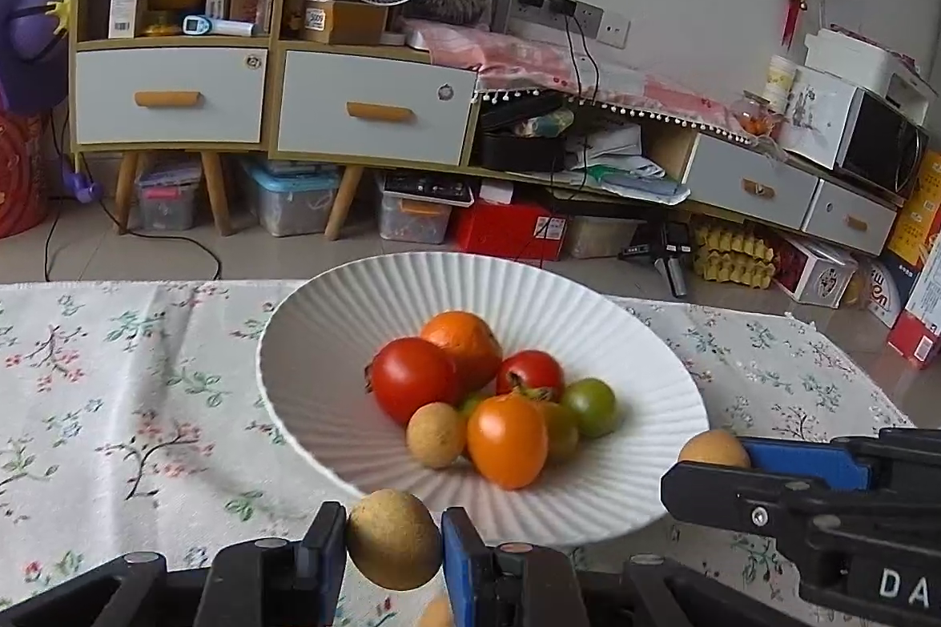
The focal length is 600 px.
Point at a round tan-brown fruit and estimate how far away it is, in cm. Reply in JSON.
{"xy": [392, 540], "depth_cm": 13.8}
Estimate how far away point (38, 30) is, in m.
0.837
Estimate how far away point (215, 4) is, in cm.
96.7
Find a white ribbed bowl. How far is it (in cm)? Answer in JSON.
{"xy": [651, 387], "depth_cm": 28.5}
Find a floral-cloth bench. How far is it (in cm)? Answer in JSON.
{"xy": [10, 411], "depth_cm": 25.4}
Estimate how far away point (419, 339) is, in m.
0.263
